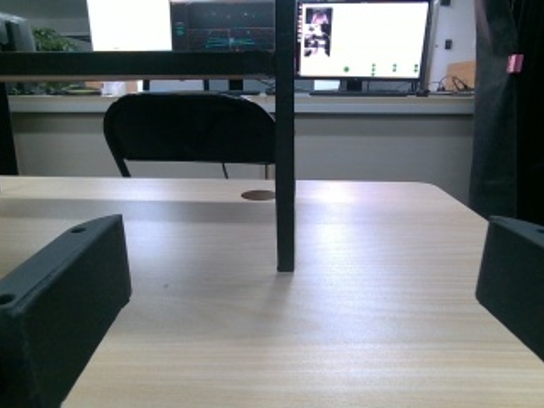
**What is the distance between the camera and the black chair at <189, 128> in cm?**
83.3 centimeters

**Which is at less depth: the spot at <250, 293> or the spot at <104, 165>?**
the spot at <250, 293>

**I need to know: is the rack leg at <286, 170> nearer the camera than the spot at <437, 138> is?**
yes

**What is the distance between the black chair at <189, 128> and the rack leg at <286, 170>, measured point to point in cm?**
62.6 centimeters

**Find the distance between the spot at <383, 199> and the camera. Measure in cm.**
49.0 centimeters

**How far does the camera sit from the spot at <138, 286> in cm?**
26.6 centimeters

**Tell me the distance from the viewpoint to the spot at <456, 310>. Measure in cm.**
24.5 centimeters

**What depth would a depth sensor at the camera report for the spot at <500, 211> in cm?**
125.5 centimeters

